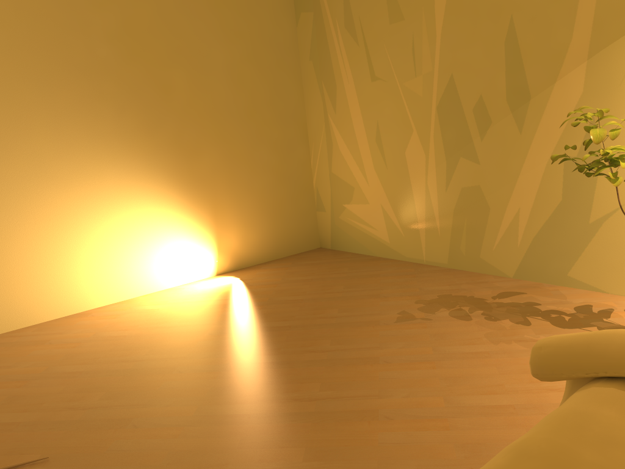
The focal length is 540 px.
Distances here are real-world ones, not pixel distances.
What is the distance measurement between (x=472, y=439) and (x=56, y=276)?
7.89 feet

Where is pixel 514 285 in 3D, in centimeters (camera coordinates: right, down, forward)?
(101, 25, 270)

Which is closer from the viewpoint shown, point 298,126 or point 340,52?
point 340,52

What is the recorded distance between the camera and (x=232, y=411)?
5.74 ft

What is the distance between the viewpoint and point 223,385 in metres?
1.94

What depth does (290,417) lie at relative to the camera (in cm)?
167

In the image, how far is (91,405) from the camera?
6.22 feet

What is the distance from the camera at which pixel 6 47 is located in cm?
274

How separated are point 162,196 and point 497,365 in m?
2.23

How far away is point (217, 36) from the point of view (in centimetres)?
344

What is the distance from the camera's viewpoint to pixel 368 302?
268 centimetres

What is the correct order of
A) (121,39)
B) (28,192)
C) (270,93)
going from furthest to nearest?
(270,93), (121,39), (28,192)

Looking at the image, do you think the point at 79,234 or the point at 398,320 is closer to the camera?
the point at 398,320

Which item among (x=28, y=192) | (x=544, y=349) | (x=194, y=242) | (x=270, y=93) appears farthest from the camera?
(x=270, y=93)

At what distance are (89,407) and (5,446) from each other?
0.90 feet

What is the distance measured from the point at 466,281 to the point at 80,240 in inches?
84.0

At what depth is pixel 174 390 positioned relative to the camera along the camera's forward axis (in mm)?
1945

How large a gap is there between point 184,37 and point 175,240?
4.09ft

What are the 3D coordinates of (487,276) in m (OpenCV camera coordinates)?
(0.94, 0.23, 2.89)

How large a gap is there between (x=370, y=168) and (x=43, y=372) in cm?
219

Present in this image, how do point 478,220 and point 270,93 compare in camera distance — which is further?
point 270,93

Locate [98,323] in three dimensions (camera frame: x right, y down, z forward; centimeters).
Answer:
(-112, 46, 283)

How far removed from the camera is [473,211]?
2.93m
